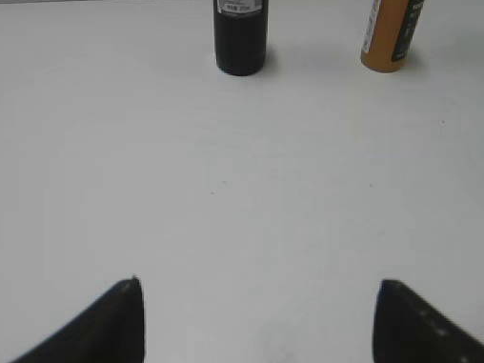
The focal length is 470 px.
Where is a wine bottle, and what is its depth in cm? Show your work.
Location: (243, 24)
Edge pixels: (213, 25), (267, 25)
Span in pixels = 267 - 213 = 54 px
True span ≈ 6.0 cm
Depth = focal length · true span / span in pixels = 470 · 6.0 / 54 = 52.2 cm
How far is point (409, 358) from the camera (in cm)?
9.7
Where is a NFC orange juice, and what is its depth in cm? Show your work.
Location: (397, 21)
Edge pixels: (371, 13), (415, 27)
Span in pixels = √((415 - 371)² + (27 - 13)²) = 46 px
True span ≈ 5.2 cm
Depth = focal length · true span / span in pixels = 470 · 5.2 / 46 = 53.1 cm
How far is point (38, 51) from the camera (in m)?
0.587
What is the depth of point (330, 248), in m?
0.410
